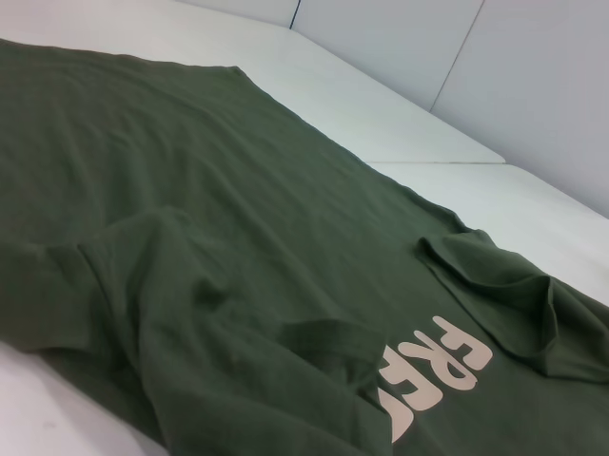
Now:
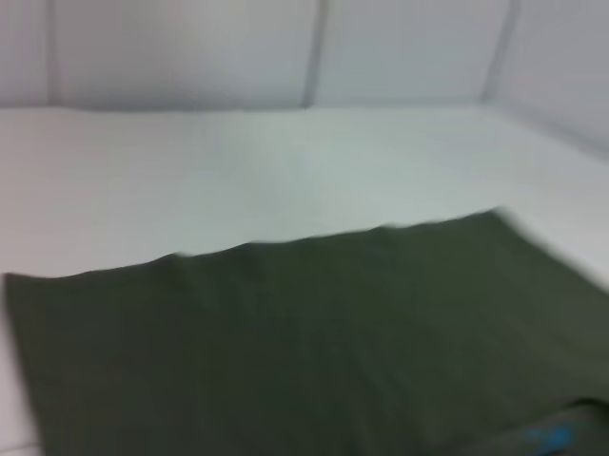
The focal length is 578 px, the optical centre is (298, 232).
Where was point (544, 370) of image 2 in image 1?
[314, 188]
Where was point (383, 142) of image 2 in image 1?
[210, 31]
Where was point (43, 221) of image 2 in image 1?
out of view
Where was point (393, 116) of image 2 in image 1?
[223, 15]
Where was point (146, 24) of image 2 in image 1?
out of view
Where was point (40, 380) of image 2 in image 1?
out of view
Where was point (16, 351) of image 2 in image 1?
out of view
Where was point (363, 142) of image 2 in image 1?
[191, 26]
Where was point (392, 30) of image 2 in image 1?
out of view
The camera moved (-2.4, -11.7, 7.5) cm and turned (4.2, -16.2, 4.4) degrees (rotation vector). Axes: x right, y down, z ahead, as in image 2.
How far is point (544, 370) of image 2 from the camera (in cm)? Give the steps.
In image 1: (314, 188)
Lens distortion: small
With the camera's turn undone = (314, 188) rotated by (-4.2, 16.2, -4.4) degrees = (481, 222)
Shift in y = 222 - 370 = -148 px
Pixels from centre = 222 - 232 = -10 px
Depth = (focal length * move down - pixels from centre * move ahead) / shift = (578 * (-11.7) - (-10) * 7.5) / (-148) = (-6762.6 - (-75)) / (-148) = -6687.6 / (-148) = 45.2 cm
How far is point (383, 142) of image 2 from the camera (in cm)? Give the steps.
In image 1: (210, 31)
Lens distortion: small
With the camera's turn undone = (210, 31) rotated by (-4.2, 16.2, -4.4) degrees = (361, 80)
Shift in y = 80 - 142 = -62 px
Pixels from centre = 80 - 232 = -152 px
Depth = (focal length * move down - pixels from centre * move ahead) / shift = (578 * (-11.7) - (-152) * 7.5) / (-62) = (-6762.6 - (-1140)) / (-62) = -5622.6 / (-62) = 90.7 cm
